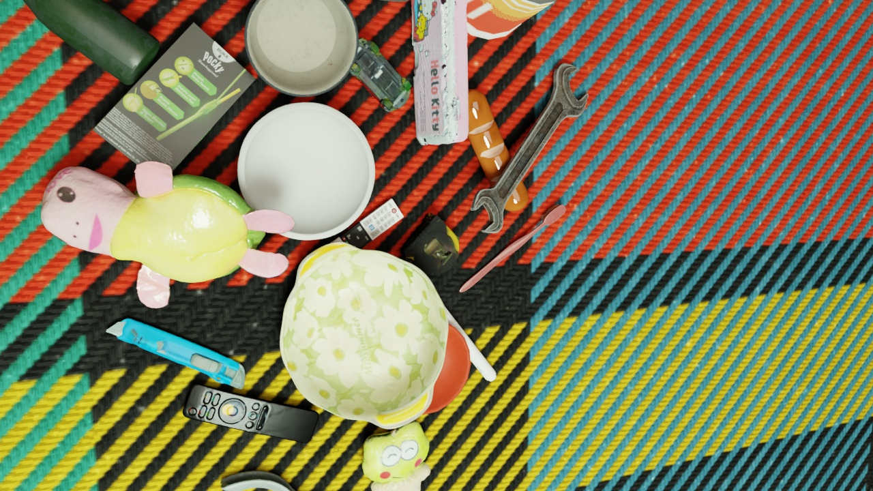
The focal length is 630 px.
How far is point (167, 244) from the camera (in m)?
0.59
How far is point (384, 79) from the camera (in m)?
0.70
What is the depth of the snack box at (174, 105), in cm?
65.0
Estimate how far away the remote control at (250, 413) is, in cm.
72.7
